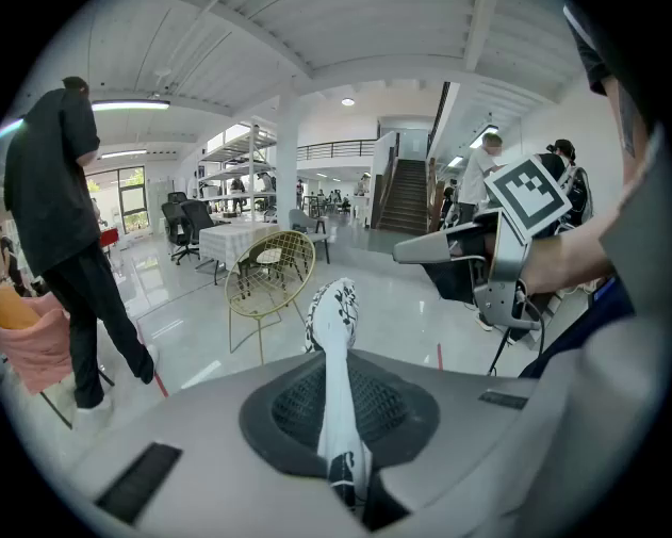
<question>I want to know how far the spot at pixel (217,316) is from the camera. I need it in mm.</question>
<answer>1145 mm</answer>
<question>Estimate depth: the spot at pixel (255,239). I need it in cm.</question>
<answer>132.9 cm</answer>
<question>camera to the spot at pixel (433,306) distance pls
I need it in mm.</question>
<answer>1466 mm</answer>
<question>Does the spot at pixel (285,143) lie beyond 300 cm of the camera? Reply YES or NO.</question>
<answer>NO</answer>
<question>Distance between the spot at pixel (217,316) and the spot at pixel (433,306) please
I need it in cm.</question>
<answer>201.2 cm</answer>
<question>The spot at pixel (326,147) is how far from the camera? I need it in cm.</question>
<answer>659.8 cm</answer>
